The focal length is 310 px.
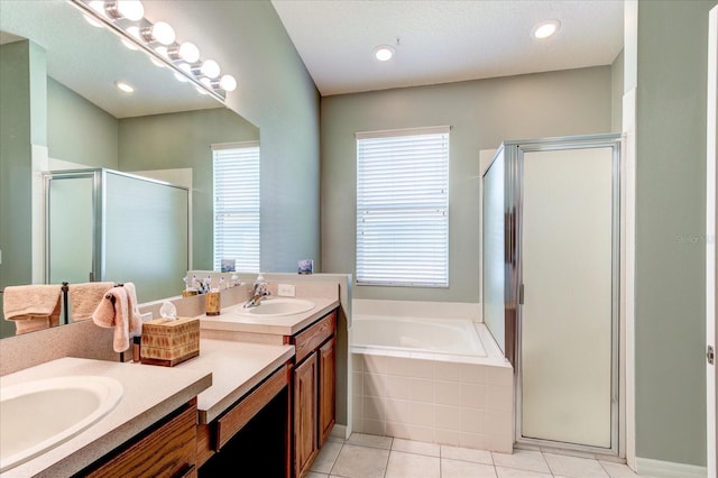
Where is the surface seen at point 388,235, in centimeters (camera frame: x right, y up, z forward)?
(30, 4, 315)

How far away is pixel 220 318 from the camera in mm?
1507

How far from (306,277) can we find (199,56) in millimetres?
1411

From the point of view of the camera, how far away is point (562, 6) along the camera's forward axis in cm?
225

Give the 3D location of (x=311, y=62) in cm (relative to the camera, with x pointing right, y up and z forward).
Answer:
(-44, 165, 287)

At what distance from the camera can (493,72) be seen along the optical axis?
2.86 meters

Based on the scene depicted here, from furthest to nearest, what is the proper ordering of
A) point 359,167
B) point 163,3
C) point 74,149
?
point 359,167
point 163,3
point 74,149

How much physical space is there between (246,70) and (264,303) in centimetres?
158

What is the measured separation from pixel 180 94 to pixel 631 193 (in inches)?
101

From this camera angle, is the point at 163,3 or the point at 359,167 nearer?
the point at 163,3

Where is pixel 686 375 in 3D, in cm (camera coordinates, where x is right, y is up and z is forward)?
(180, -75, 170)

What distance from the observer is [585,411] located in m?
1.94

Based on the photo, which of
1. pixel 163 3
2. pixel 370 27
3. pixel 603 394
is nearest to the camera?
pixel 163 3

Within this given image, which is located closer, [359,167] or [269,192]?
[269,192]

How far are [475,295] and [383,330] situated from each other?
940mm

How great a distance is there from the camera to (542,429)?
197 cm

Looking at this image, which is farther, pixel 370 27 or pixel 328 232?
pixel 328 232

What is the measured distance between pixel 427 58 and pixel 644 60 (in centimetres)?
153

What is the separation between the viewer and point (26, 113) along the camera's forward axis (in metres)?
0.89

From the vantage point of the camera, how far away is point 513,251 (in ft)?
6.63

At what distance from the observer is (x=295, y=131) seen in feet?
8.90

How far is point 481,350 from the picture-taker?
7.03 feet

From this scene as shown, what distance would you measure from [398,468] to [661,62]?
2.75 m
